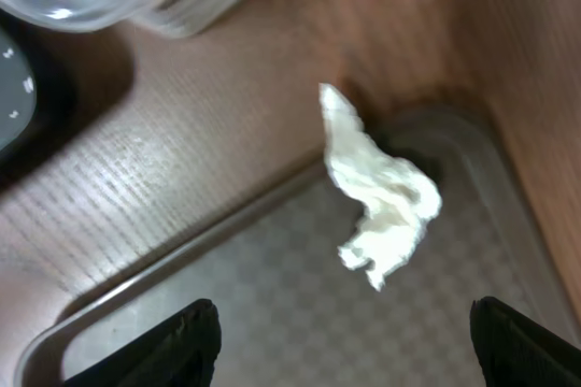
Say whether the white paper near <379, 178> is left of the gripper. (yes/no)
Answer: No.
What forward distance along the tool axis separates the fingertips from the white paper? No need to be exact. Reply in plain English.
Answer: Roughly 0.09 metres ahead of the tips.
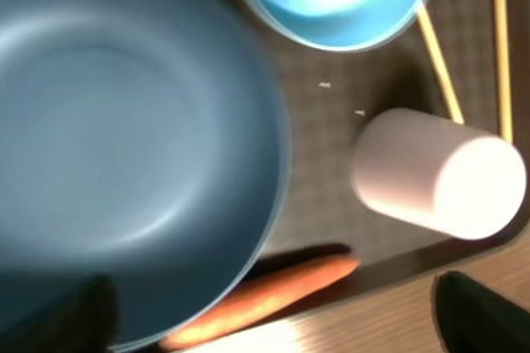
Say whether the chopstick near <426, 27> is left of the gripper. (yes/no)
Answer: No.
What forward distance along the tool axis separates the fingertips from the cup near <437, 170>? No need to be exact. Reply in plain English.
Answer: Roughly 0.11 metres ahead of the tips.
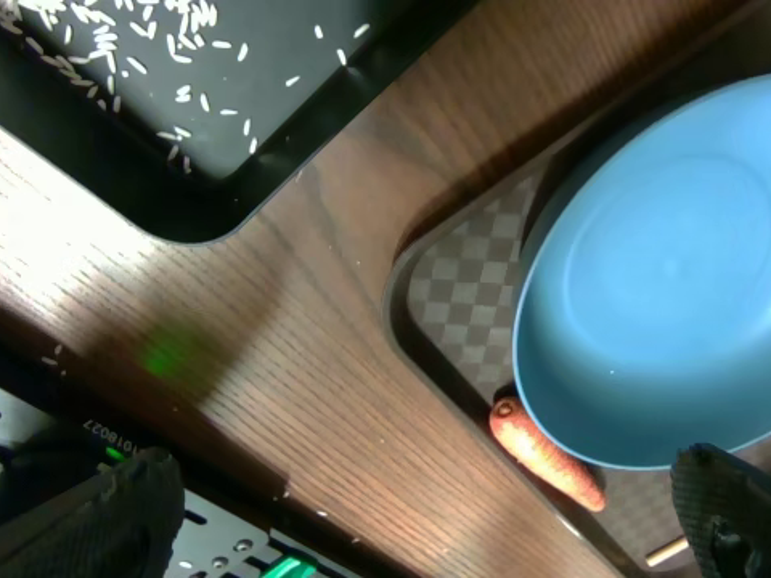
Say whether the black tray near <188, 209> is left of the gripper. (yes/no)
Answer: Yes.
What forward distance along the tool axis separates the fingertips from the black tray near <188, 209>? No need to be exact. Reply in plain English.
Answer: Roughly 0.12 metres ahead of the tips.
